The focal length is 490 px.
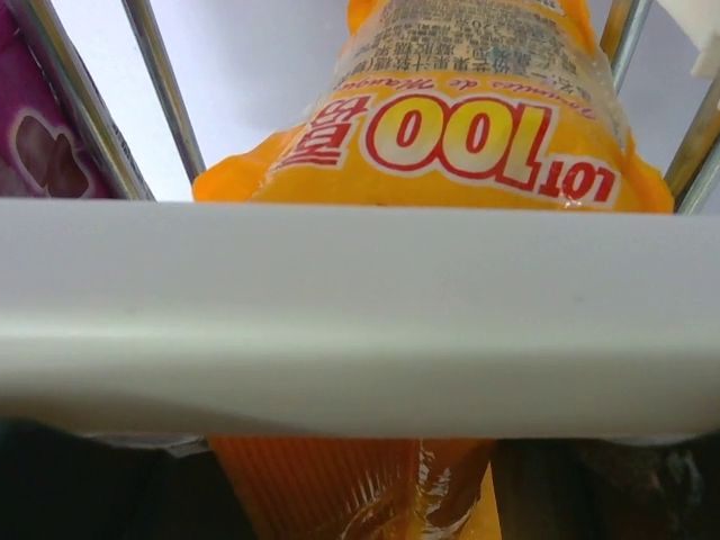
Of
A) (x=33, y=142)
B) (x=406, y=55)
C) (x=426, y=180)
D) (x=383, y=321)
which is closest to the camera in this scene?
(x=383, y=321)

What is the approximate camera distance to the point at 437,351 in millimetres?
38

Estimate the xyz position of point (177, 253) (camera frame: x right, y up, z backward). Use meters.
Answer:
(-0.015, 0.001, -0.042)

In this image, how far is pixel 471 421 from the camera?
0.147ft

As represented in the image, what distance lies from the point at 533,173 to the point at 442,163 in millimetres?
15

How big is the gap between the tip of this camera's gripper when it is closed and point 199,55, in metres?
0.221

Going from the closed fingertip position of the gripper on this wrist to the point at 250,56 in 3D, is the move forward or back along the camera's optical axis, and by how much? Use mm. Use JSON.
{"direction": "forward", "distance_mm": 135}

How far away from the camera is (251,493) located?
0.066 meters

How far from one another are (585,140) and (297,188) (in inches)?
1.91

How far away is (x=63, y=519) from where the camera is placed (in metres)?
0.041

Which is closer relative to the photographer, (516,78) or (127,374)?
(127,374)

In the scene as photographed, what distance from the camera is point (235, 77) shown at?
0.294 m

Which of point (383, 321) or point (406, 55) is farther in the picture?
point (406, 55)

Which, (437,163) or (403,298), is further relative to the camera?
(437,163)

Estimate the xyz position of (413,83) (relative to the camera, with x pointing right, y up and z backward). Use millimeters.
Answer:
(9, 32, -84)

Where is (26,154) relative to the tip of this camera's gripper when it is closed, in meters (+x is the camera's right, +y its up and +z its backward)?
(-0.138, 0.063, -0.045)

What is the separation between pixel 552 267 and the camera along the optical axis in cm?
4.0

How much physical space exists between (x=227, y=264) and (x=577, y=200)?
57 millimetres

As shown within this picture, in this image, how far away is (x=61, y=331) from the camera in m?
0.040

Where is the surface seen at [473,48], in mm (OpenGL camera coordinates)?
(22, 43, -92)

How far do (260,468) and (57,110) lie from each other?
19.3cm

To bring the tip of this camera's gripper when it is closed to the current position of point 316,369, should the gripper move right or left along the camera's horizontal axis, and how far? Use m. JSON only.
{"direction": "left", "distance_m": 0.018}

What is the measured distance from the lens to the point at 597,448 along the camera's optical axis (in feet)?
0.170

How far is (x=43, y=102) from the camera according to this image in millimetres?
196

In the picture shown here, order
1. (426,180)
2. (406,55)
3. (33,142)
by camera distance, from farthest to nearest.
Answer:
(33,142) → (406,55) → (426,180)

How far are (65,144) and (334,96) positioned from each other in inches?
6.23

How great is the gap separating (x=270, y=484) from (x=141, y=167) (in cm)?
32.6
